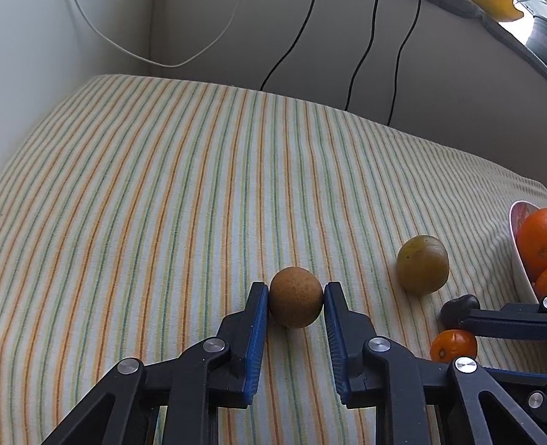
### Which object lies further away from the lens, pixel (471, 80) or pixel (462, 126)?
Pixel (462, 126).

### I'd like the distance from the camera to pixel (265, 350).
0.117m.

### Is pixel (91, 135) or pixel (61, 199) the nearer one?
Pixel (61, 199).

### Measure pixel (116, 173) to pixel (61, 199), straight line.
0.040m.

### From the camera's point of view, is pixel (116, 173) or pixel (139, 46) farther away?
Pixel (139, 46).

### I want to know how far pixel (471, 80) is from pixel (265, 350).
0.515m.

